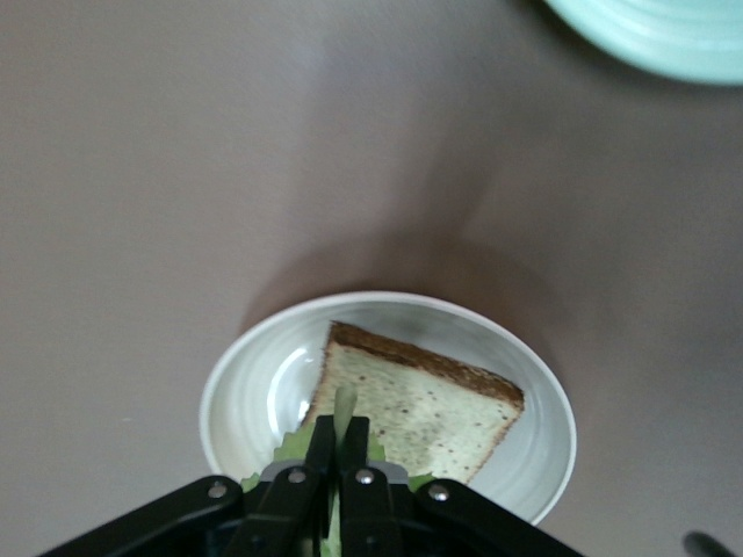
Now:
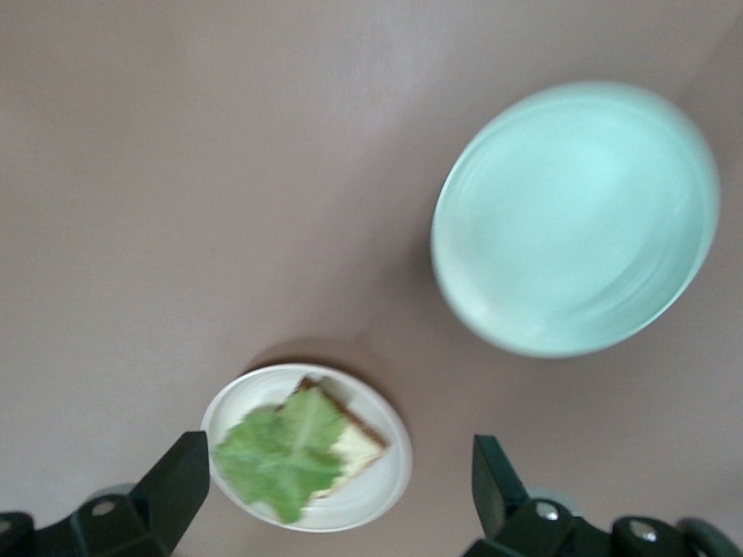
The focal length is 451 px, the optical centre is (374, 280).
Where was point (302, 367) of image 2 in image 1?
[317, 305]
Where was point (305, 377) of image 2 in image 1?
[335, 323]
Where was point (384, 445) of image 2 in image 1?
[516, 396]
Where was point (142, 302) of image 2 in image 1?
[43, 292]
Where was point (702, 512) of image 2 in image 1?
out of view
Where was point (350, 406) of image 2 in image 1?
[430, 349]
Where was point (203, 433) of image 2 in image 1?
on the gripper
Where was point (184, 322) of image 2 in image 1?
[115, 301]
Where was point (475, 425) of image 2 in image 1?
[675, 309]
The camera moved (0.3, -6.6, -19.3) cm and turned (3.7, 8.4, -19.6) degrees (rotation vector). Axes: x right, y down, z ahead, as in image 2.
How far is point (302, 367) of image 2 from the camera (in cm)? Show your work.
Match in image 1: (317, 305)
Lens distortion: small
With the camera's turn undone = (317, 305) rotated by (-3.7, -8.4, 19.6) degrees = (239, 302)
Parallax in y = 302 - 367 = -65 px
Pixels from centre = 302 - 280 = 22 px
Depth = (focal length * move down - pixels from centre * move ahead) / parallax = (451 * (-6.6) - 22 * (-19.3)) / (-65) = (-2976.6 - (-424.6)) / (-65) = -2552 / (-65) = 39.3 cm
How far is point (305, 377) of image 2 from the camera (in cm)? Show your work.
Match in image 1: (335, 323)
Lens distortion: small
With the camera's turn undone = (335, 323) rotated by (-3.7, -8.4, 19.6) degrees = (250, 326)
Parallax in x = 250 - 305 = -55 px
Pixels from centre = 250 - 374 = -124 px
Depth = (focal length * move right - pixels from centre * move ahead) / parallax = (451 * 0.3 - (-124) * (-19.3)) / (-55) = (135.3 - 2393.2) / (-55) = -2257.9 / (-55) = 41.1 cm
